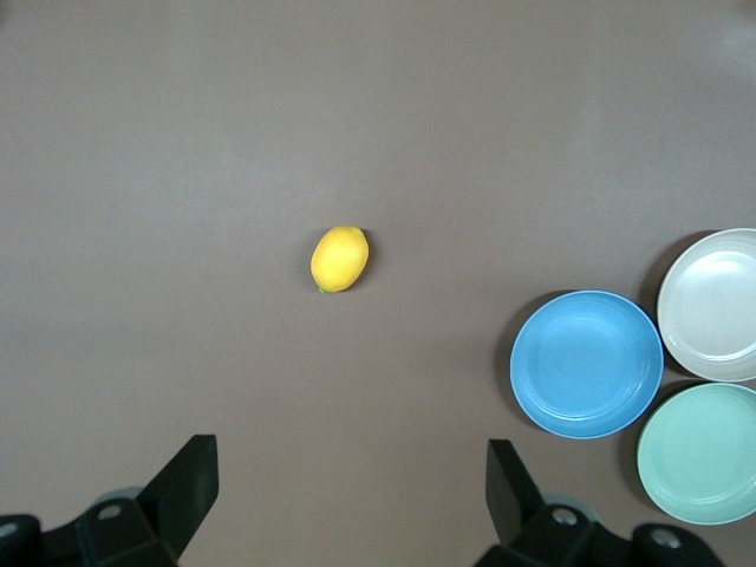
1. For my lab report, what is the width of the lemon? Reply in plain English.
Around 0.066m, I'd say.
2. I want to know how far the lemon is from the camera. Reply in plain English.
Somewhere near 0.537m.
